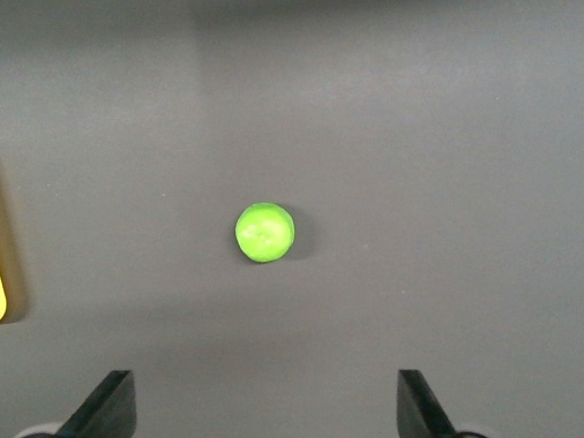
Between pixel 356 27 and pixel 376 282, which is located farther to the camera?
pixel 376 282

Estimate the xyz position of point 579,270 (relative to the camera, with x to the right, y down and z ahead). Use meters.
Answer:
(0.408, 0.073, 0.632)

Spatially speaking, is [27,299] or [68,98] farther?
[27,299]

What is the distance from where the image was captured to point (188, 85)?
606 mm

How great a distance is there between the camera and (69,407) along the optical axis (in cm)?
67.7

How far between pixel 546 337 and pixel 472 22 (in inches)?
17.88

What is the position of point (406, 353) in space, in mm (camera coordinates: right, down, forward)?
(169, 198, 654)

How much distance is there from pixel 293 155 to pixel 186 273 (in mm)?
229

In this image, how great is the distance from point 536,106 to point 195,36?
1.525 ft

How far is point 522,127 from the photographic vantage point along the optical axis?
605 millimetres

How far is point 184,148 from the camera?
617 millimetres

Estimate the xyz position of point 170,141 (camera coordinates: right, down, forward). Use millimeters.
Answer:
(-168, -107, 617)

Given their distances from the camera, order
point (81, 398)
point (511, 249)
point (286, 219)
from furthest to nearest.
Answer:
point (81, 398)
point (511, 249)
point (286, 219)

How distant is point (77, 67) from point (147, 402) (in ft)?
1.636

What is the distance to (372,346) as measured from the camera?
653mm

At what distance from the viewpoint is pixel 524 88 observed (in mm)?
598

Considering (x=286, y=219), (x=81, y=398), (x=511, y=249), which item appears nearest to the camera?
(x=286, y=219)

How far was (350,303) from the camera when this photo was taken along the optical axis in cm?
64.5

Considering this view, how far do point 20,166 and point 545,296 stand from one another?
0.772 m

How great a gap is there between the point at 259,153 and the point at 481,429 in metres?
0.530

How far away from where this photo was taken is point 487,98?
0.601m

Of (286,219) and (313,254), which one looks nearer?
(286,219)

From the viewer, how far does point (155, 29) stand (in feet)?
1.957
